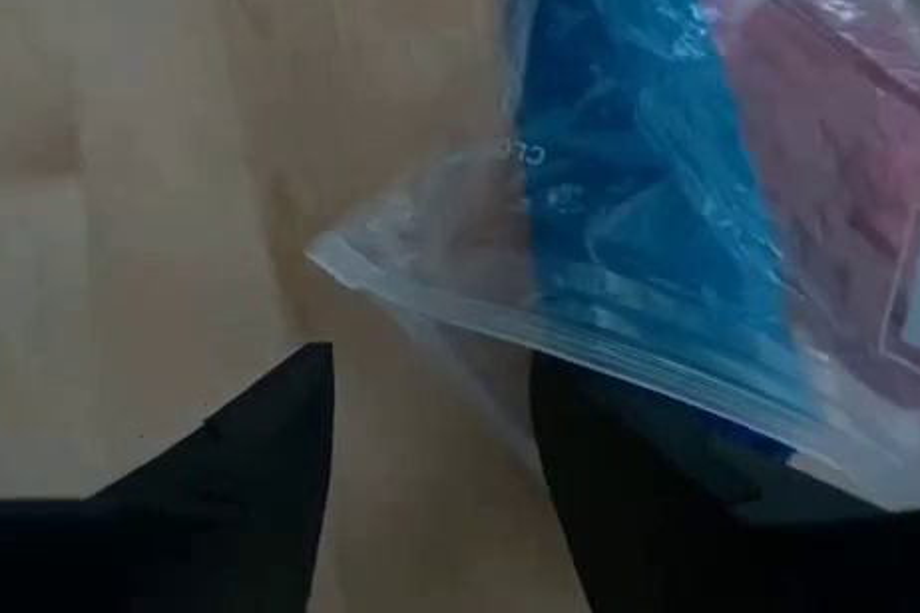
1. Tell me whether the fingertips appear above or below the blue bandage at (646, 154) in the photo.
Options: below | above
below
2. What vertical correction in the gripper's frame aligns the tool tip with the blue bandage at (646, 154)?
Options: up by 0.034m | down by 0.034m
up by 0.034m
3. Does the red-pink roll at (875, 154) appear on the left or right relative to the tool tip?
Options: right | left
right
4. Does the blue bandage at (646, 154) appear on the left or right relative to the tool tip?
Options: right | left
right
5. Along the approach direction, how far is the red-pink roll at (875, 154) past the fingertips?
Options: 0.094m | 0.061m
0.094m
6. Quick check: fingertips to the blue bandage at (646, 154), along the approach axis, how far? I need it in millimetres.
14mm
